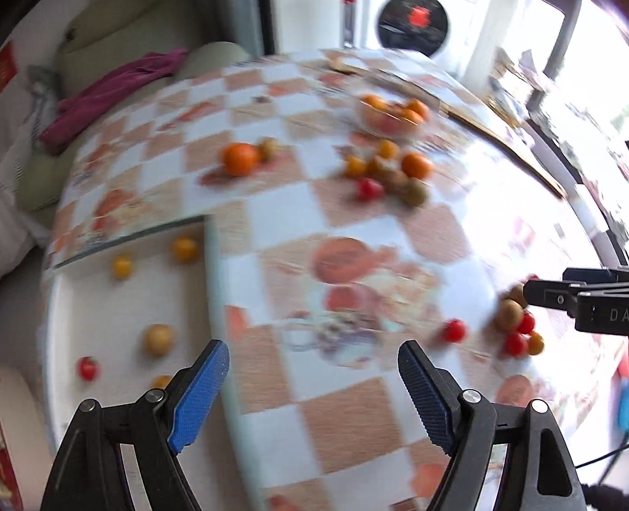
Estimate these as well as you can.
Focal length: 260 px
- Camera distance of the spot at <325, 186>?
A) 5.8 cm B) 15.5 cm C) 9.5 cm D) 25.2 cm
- D)
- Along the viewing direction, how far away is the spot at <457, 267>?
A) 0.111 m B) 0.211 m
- B)
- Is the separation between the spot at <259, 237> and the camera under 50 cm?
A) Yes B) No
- A)
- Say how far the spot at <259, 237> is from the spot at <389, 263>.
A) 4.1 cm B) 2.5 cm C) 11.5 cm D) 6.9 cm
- C)
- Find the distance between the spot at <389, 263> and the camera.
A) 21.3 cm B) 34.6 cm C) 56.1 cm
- A)
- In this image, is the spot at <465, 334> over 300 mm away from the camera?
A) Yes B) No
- B)
